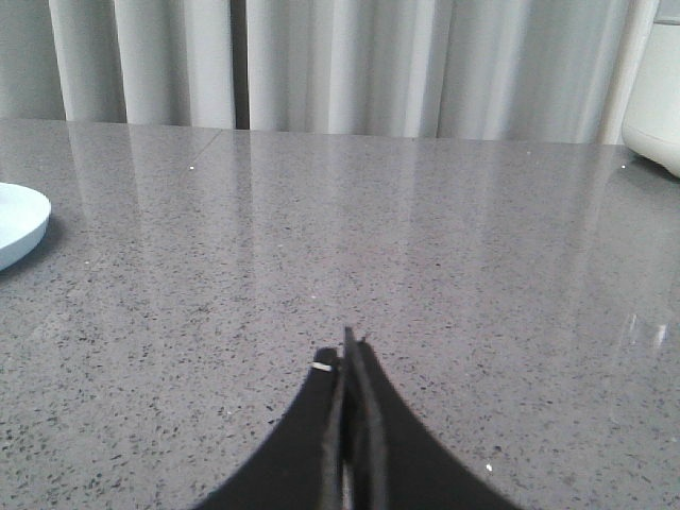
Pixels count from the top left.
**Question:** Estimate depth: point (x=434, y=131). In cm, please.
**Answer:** about 76.4 cm

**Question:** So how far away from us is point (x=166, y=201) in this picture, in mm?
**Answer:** about 469 mm

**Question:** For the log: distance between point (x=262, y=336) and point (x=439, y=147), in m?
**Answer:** about 0.496 m

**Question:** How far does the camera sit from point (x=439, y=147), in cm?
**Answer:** about 71.1 cm

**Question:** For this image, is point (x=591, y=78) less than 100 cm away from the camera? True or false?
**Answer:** true

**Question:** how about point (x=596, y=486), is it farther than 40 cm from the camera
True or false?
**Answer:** false

